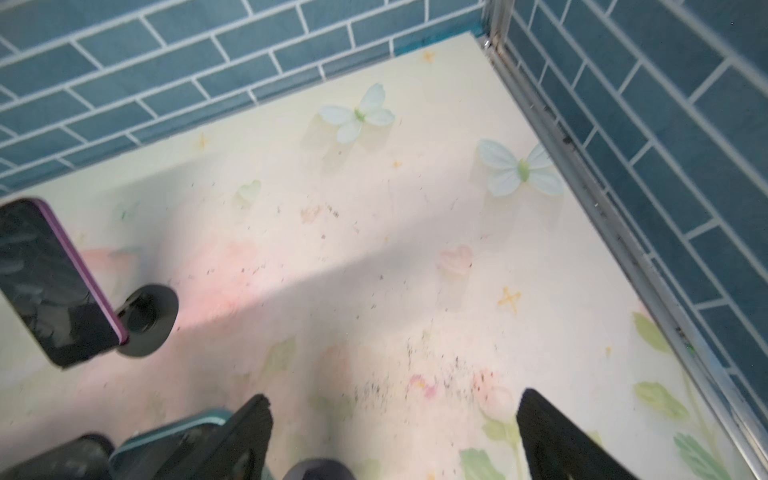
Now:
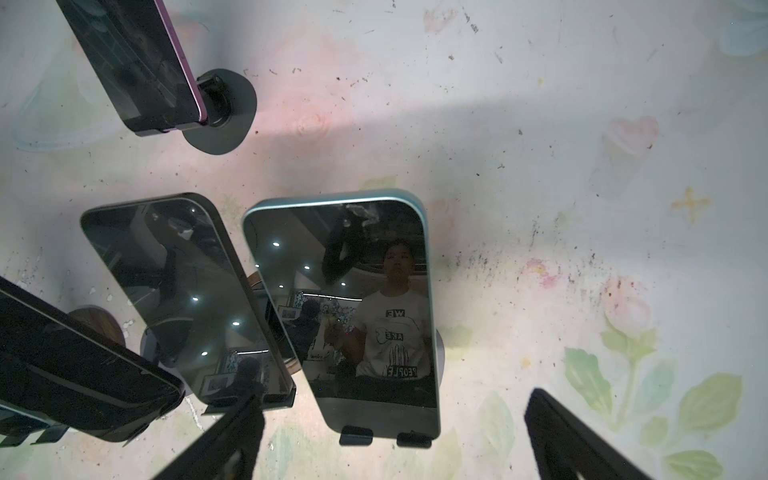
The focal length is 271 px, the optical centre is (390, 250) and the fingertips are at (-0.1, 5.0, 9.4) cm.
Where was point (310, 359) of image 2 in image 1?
out of view
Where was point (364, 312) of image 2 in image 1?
out of view
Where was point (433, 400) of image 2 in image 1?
out of view
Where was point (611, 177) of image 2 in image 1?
[451, 293]
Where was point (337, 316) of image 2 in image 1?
out of view
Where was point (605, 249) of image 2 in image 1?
[464, 351]
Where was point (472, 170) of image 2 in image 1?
[353, 314]
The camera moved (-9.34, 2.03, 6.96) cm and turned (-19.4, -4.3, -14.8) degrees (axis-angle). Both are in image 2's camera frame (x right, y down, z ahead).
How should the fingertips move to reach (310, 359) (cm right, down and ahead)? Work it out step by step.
Match in image 1: out of view, so can't triangulate
Depth by eye ≈ 13.5 cm
Right of the camera ≈ -4.0 cm
Down from the camera ≈ 5.1 cm
From the fingertips = (right, down, depth) - fingertips = (-4.0, 5.1, 13.5) - (-0.1, 5.0, 9.4) = (-3.9, 0.1, 4.1) cm
Is that point where the fingertips would close? no
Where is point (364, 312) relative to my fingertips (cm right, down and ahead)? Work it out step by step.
Match in image 1: out of view, so can't triangulate
Depth by eye ≈ 11.6 cm
Right of the camera ≈ -1.1 cm
Down from the camera ≈ 2.5 cm
From the fingertips = (right, down, depth) - fingertips = (-1.1, 2.5, 11.6) - (-0.1, 5.0, 9.4) = (-1.0, -2.5, 2.2) cm
Is that point where the fingertips would close? no
